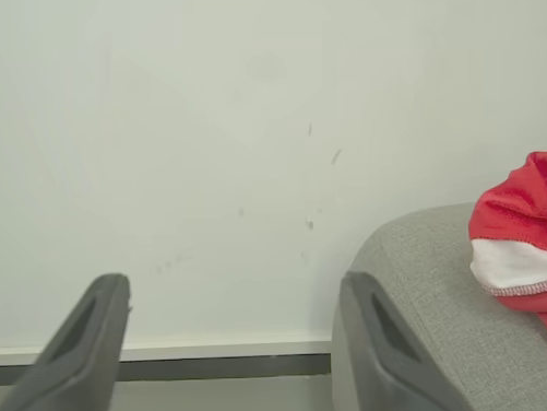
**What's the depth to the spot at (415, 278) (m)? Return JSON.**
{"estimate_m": 0.456}

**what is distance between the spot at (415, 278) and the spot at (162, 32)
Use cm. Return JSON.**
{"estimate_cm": 39.9}

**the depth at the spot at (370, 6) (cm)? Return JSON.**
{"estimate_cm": 63.1}

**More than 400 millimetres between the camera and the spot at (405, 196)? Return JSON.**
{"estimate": true}

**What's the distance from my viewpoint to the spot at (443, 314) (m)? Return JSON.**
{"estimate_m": 0.403}

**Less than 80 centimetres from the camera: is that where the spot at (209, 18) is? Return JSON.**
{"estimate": true}

